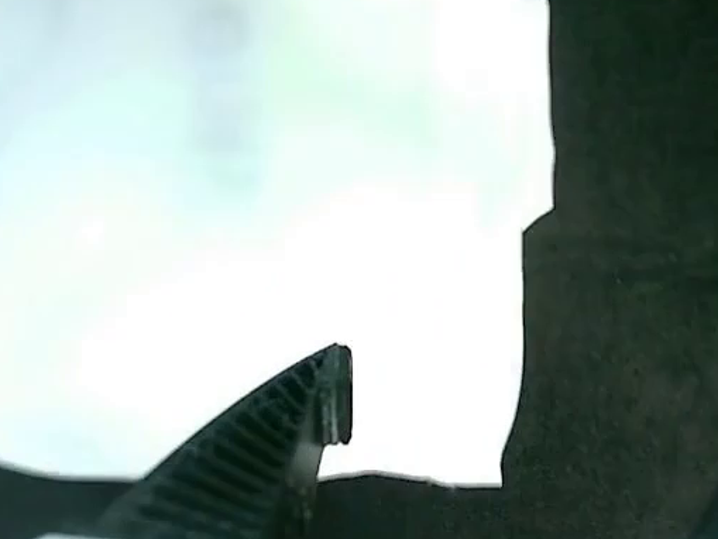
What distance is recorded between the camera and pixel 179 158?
0.18 metres

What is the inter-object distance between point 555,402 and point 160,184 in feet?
0.44

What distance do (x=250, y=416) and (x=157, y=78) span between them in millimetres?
108

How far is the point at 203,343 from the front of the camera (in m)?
0.20

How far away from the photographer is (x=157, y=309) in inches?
7.96

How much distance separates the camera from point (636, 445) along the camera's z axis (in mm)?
195

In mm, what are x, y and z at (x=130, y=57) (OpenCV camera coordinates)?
(-61, -57, 175)

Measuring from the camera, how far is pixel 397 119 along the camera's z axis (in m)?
0.17

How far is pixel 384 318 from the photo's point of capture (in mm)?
192

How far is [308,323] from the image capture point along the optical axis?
196 mm

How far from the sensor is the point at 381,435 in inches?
8.15

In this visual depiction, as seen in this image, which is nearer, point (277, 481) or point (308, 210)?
point (277, 481)

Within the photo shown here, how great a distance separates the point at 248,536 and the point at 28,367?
0.16 meters

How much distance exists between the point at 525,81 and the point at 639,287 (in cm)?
6.6

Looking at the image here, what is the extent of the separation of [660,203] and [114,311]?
165mm

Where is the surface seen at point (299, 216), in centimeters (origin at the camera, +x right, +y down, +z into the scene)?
(-1.7, -1.5, 18.5)

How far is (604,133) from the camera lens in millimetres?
164

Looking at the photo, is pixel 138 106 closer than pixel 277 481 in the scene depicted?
No

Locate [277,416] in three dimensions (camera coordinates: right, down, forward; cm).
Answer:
(-1.4, 2.5, 10.8)

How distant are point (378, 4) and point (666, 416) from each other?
14.6 cm

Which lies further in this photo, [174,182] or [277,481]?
[174,182]
